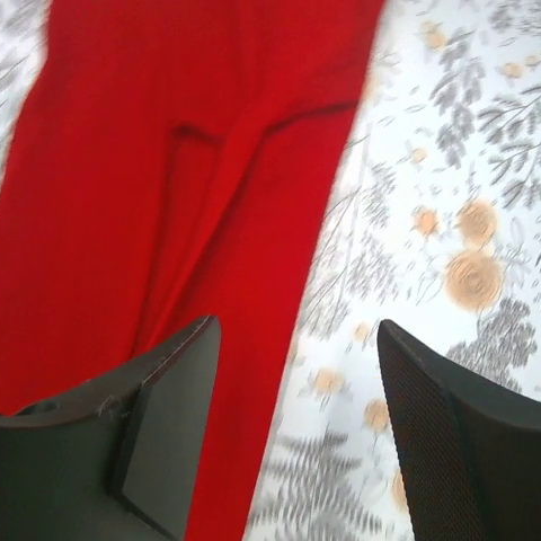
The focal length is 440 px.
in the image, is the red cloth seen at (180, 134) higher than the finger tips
Yes.
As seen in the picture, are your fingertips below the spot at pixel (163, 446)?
No.
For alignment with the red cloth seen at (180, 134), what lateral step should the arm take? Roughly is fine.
Maybe 8 centimetres to the left.
